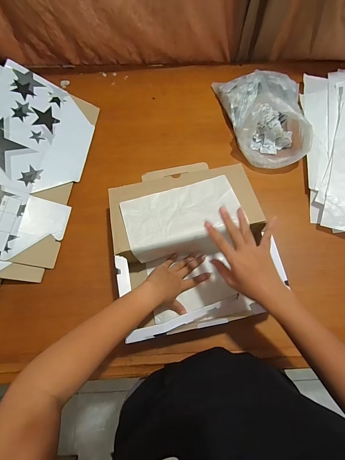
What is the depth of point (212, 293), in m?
0.429
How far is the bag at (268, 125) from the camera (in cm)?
59.4
